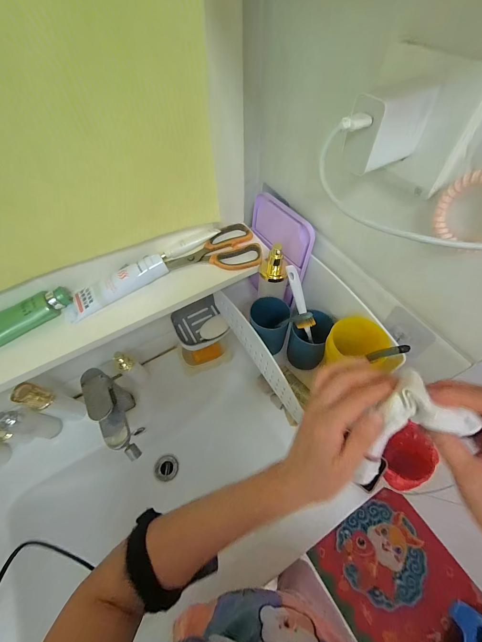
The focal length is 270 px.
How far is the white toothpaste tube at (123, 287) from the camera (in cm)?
39.6
